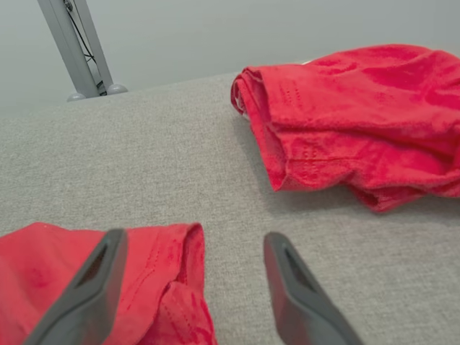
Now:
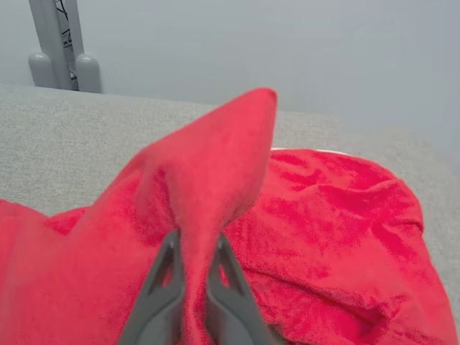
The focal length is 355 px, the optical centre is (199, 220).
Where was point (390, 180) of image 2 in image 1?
[428, 52]
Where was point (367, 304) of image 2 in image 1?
[439, 129]
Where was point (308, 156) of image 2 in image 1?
[341, 56]
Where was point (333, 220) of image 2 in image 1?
[384, 91]
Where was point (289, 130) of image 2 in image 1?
hidden
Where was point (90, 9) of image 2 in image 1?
[111, 43]
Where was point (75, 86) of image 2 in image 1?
hidden
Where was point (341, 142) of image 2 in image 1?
hidden
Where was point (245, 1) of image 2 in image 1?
out of view
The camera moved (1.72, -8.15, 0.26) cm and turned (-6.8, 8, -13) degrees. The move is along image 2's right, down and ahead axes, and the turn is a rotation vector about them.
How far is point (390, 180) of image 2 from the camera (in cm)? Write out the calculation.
Same point in image 1: (428, 52)
Lens distortion: too large to triangulate
Depth: about 24.6 cm
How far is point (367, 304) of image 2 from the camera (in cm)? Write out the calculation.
Same point in image 1: (439, 129)
Lens distortion: small
With the camera's turn undone = (439, 129) rotated by (6.8, -8, 13) degrees = (396, 141)
Parallax in y = 141 - 304 = -163 px
Pixels from centre = 141 - 220 = -79 px
Depth = (focal length * move down - pixels from centre * move ahead) / parallax = (355 * (-8.15) - (-79) * 0.26) / (-163) = (-2893.25 - (-20.54)) / (-163) = -2872.71 / (-163) = 17.6 cm
